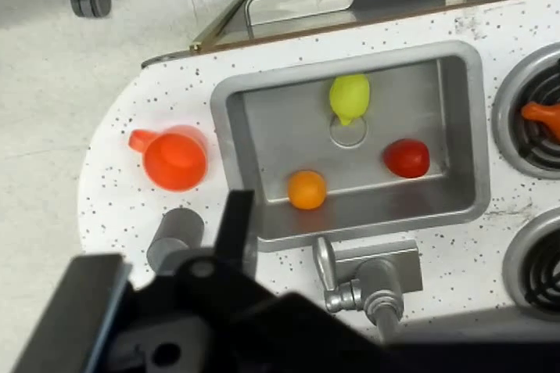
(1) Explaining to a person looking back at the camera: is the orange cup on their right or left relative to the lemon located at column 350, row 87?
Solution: right
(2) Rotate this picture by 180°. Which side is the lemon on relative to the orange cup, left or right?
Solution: left
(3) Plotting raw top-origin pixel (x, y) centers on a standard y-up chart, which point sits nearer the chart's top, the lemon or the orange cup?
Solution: the orange cup
